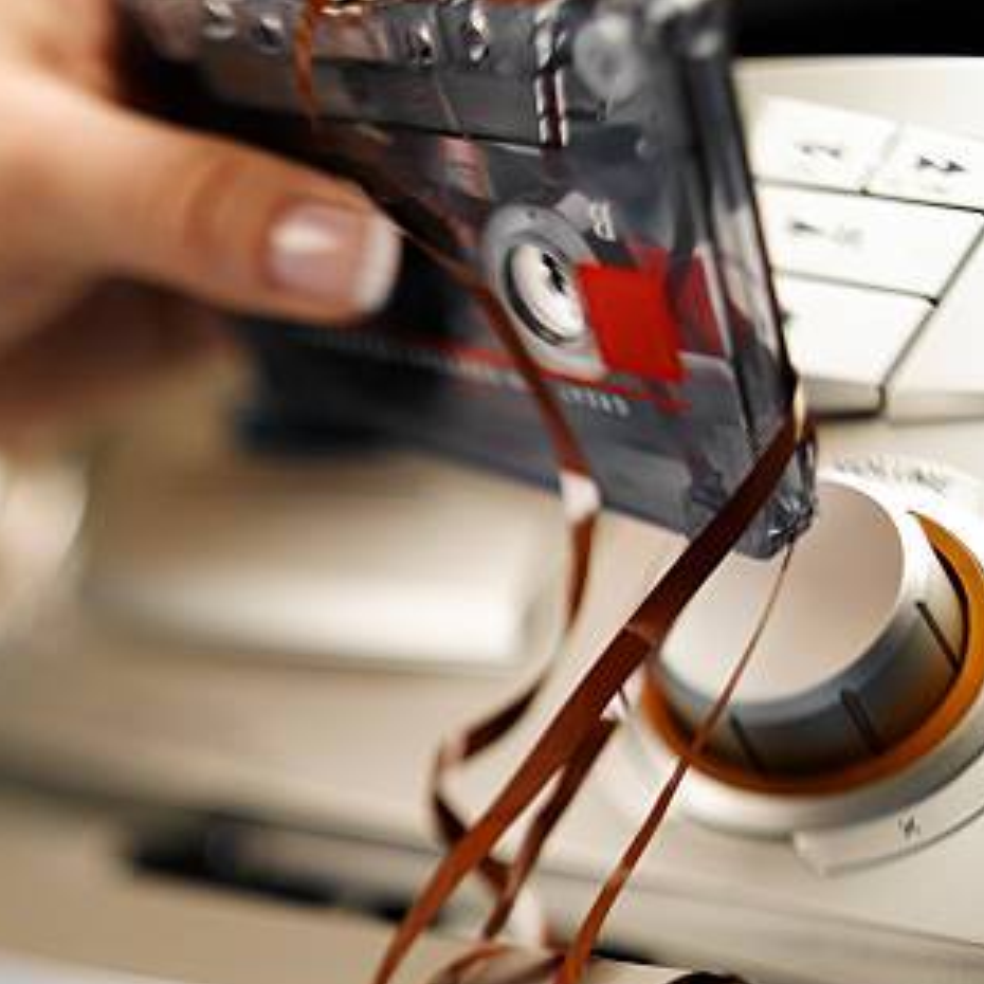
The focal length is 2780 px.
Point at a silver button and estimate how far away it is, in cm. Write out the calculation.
Position in the image: (864, 239)
Opposite edges: (766, 226), (966, 252)
Apparent size = √((966 - 766)² + (252 - 226)²) = 202 px
Physical size ≈ 2.8 cm
Depth = focal length · physical size / apparent size = 2780 · 2.8 / 202 = 38.5 cm
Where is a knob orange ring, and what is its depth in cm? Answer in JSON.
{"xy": [899, 750], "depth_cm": 35.8}
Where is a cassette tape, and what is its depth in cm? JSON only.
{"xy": [509, 211], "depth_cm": 34.2}
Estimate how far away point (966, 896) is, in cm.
35.5
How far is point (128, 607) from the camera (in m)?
0.49
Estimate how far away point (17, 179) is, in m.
0.42
